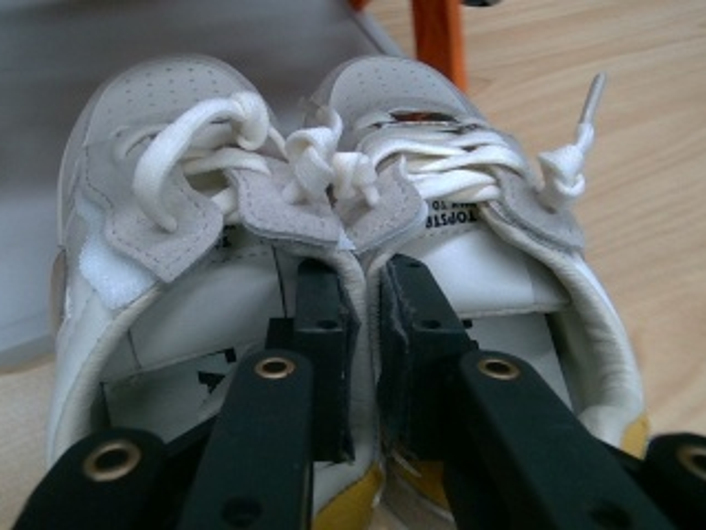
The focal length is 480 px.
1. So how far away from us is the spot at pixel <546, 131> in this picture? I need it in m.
Around 0.27 meters.
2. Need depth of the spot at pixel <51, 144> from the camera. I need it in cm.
Around 21 centimeters.
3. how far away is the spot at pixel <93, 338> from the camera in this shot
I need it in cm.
Around 8 centimeters.
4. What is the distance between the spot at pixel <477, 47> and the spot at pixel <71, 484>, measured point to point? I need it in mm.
Around 315 millimeters.
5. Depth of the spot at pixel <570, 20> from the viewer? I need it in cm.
Around 33 centimeters.
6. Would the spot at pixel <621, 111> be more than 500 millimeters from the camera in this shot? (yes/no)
No.
